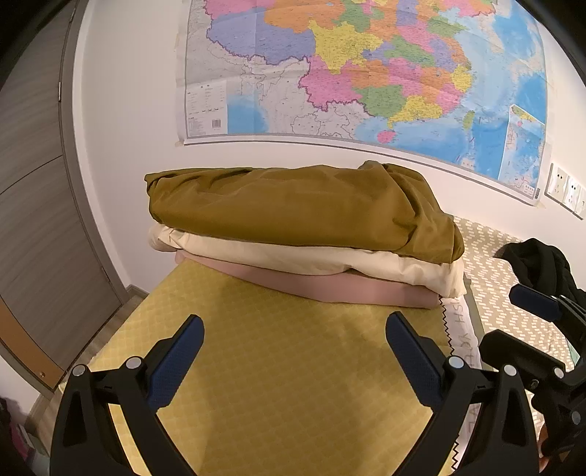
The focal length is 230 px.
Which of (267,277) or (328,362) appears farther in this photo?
(267,277)

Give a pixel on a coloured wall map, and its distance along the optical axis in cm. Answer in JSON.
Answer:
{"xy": [366, 73], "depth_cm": 30.8}

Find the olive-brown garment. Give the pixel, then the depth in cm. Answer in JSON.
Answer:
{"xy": [293, 208], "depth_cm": 24.9}

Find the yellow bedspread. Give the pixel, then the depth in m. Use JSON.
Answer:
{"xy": [293, 384], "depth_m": 0.179}

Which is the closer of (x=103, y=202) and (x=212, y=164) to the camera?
(x=212, y=164)

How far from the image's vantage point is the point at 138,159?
58.1 cm

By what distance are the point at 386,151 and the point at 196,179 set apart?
13.95 inches

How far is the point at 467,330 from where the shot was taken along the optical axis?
21.4 cm

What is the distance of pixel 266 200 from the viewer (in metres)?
0.264

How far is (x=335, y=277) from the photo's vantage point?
0.255 m

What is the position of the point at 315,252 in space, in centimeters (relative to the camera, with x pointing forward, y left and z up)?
(24.6, -2.6, -0.1)

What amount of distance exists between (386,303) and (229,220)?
0.214 m

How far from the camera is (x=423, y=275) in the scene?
0.758 feet

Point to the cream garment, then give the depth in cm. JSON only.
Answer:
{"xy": [293, 256], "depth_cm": 25.3}

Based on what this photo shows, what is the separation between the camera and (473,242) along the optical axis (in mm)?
391

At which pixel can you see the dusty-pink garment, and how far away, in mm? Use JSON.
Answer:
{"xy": [348, 289], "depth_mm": 254}

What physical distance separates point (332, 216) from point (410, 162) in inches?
11.07

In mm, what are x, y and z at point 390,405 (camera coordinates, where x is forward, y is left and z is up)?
(155, -90, -139)

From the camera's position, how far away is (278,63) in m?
0.340

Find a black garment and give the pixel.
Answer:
(537,263)

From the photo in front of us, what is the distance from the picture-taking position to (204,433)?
0.432 ft

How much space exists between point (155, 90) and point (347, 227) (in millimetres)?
648

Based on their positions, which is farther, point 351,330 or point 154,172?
point 154,172
